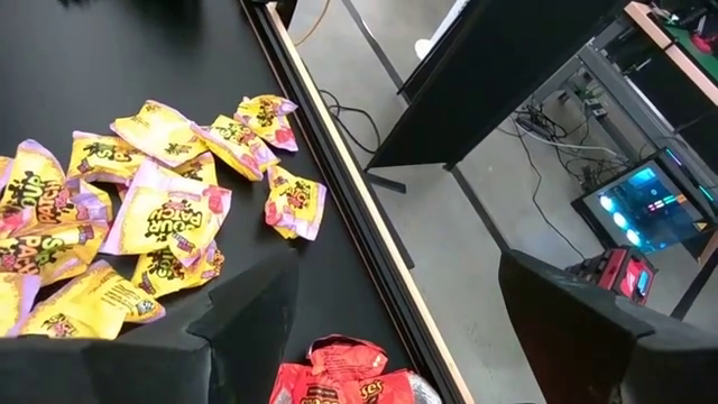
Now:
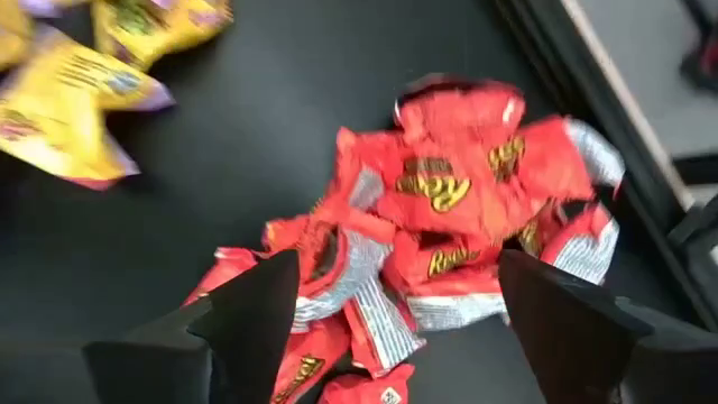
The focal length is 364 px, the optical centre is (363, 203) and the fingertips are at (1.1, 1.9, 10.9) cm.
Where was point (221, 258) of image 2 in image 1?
out of view
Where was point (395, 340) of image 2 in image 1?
out of view
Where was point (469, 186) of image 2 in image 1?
out of view
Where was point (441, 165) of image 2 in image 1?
[331, 394]
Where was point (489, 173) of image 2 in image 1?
[360, 403]
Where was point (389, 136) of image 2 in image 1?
[302, 368]
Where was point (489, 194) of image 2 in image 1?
out of view
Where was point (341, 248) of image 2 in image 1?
out of view
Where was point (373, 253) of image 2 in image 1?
out of view
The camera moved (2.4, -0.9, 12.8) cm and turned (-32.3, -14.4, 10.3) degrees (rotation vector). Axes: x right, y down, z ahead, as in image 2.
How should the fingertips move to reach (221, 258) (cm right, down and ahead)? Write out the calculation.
In image 1: out of view, so can't triangulate
Depth ≈ 17.6 cm
Right of the camera = (x − centre x) × depth / focal length = (221 − 363) × 17.6 / 364 = -6.9 cm
Down from the camera = (y − centre y) × depth / focal length = (258 − 203) × 17.6 / 364 = 2.7 cm
Offset = (right, down, depth) − fingertips = (-6.9, 2.7, 17.6) − (1.1, 1.9, 10.9) = (-8.0, 0.8, 6.7) cm
Between the fingers? no
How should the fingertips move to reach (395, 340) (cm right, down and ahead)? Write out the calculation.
In image 1: out of view, so can't triangulate
Depth ≈ 17.0 cm
Right of the camera = (x − centre x) × depth / focal length = (395 − 363) × 17.0 / 364 = 1.5 cm
Down from the camera = (y − centre y) × depth / focal length = (340 − 203) × 17.0 / 364 = 6.4 cm
Offset = (right, down, depth) − fingertips = (1.5, 6.4, 17.0) − (1.1, 1.9, 10.9) = (0.4, 4.5, 6.1) cm
Between the fingers? no
